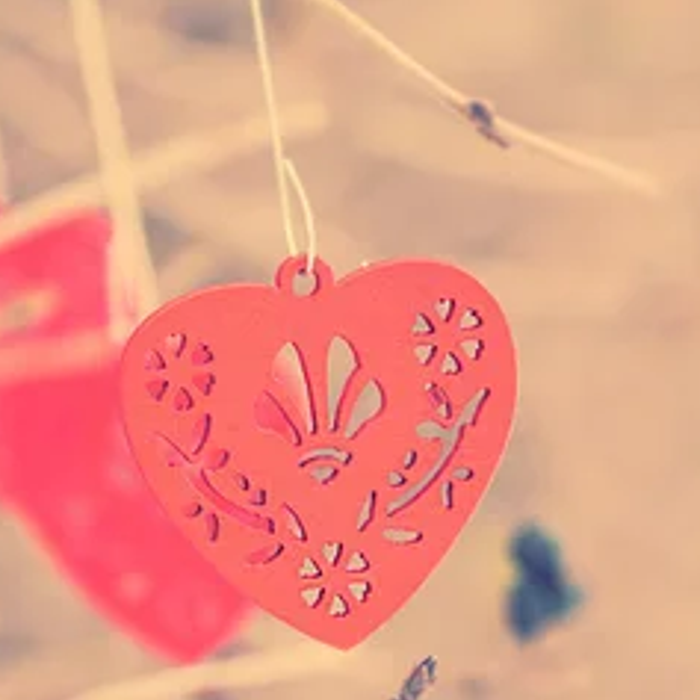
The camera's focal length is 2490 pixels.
The blue berry near (539, 586) — how long is it?
1.8 cm
Before I do anything, I need to know how wide the blue berry near (539, 586) is.
1.0 cm
